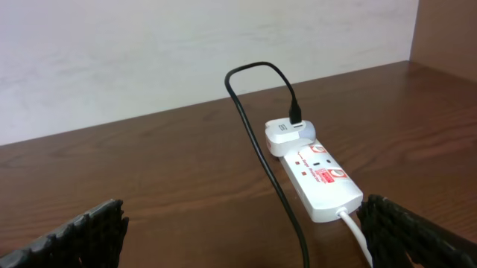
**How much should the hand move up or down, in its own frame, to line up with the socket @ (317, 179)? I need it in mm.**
Down: 103 millimetres

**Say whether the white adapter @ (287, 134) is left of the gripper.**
No

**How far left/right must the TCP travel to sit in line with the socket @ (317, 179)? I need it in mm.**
Right: 98 millimetres

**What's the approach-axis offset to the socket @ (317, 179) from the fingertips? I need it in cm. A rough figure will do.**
About 17 centimetres

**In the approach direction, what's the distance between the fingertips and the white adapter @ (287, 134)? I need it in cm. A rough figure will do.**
About 23 centimetres

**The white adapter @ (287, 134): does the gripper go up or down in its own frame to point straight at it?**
Down

